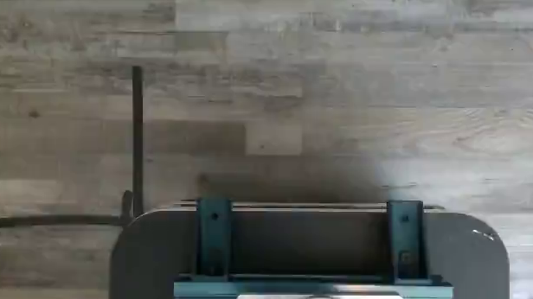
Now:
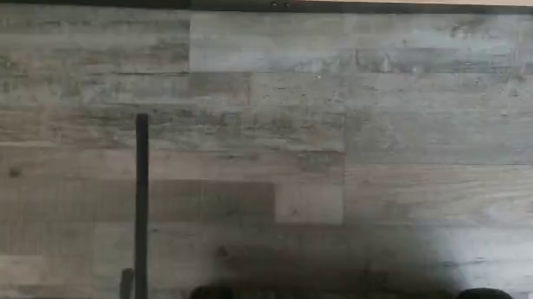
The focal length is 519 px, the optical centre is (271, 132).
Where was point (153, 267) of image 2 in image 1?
[147, 190]
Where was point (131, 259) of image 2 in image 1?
[131, 183]
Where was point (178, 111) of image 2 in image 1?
[166, 63]
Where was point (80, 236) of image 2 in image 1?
[88, 165]
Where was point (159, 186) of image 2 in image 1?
[152, 125]
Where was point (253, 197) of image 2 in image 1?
[229, 134]
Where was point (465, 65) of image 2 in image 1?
[403, 24]
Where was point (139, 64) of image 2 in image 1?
[134, 24]
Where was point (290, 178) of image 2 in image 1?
[258, 118]
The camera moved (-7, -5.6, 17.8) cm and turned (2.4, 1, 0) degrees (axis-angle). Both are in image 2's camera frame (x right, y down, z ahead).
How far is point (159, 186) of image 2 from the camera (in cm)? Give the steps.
Match in image 1: (152, 125)
Lens distortion: small
Corrected for the turn = (152, 125) rotated by (-2.4, -1, 0) degrees = (142, 147)
Disparity in y = 147 - 186 = -39 px
Pixels from centre = 147 - 132 = 15 px
Depth = (focal length * move down - pixels from centre * move ahead) / disparity = (519 * (-5.6) - 15 * 17.8) / (-39) = (-2906.4 - 267) / (-39) = -3173.4 / (-39) = 81.4 cm
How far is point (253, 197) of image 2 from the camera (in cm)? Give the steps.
Match in image 1: (229, 134)
Lens distortion: small
Corrected for the turn = (229, 134) rotated by (-2.4, -1, 0) degrees = (220, 156)
Disparity in y = 156 - 197 = -41 px
Pixels from centre = 156 - 132 = 24 px
Depth = (focal length * move down - pixels from centre * move ahead) / disparity = (519 * (-5.6) - 24 * 17.8) / (-41) = (-2906.4 - 427.2) / (-41) = -3333.6 / (-41) = 81.3 cm
